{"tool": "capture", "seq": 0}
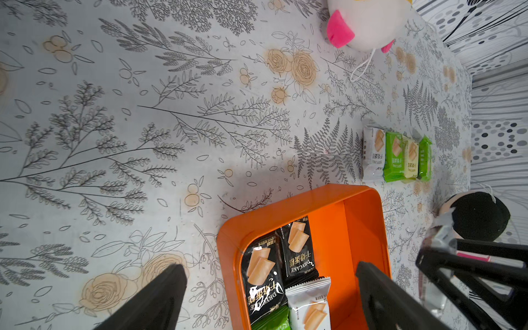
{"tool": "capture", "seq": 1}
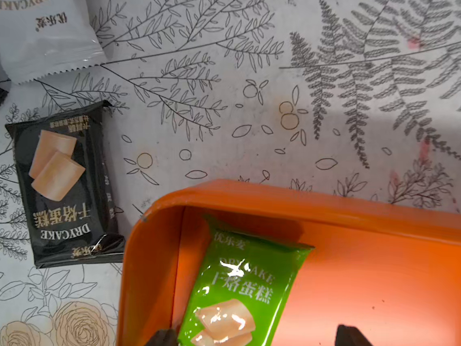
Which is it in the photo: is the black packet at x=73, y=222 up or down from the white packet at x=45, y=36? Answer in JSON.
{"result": "down"}
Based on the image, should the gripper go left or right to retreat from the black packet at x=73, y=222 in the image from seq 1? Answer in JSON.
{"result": "right"}
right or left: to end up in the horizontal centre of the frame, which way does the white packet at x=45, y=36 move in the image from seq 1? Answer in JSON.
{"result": "right"}
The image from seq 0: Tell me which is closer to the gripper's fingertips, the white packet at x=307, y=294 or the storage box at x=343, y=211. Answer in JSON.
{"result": "white packet"}
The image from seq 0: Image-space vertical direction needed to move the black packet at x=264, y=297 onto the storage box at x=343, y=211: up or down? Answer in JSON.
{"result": "up"}
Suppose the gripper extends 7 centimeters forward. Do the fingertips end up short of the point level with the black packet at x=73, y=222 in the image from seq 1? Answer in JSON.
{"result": false}
